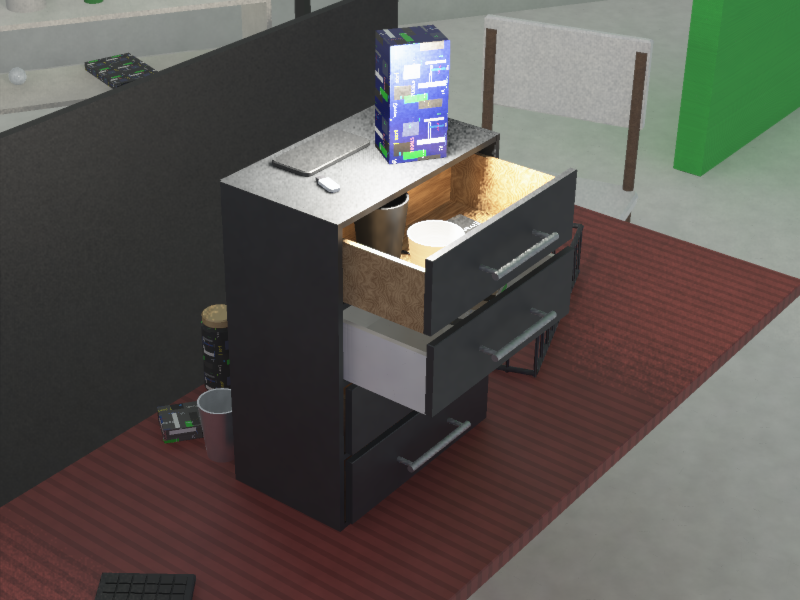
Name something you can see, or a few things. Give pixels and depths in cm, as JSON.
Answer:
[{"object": "jar", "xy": [215, 347], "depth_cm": 238.2}, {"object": "box", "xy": [180, 422], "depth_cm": 231.9}]

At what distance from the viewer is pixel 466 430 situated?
232.8 centimetres

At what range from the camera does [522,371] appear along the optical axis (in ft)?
8.187

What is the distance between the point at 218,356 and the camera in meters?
2.391

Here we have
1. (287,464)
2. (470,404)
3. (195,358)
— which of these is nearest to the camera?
(287,464)

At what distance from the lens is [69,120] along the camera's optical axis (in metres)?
2.521

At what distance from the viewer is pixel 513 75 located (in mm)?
3631

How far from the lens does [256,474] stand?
2199mm

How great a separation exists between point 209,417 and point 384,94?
1.884 ft

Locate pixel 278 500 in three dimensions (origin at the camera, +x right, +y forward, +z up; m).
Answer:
(-0.182, 2.191, -0.301)

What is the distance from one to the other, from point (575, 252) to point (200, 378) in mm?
843

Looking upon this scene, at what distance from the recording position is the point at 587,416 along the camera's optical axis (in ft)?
7.864

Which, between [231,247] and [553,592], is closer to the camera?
[231,247]

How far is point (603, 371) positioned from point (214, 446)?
69.6cm

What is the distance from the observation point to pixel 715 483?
336.4 centimetres

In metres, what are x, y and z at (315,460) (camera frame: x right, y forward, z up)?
(-0.121, 2.099, -0.231)

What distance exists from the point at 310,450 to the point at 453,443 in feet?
0.979

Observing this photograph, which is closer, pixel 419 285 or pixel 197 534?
pixel 419 285
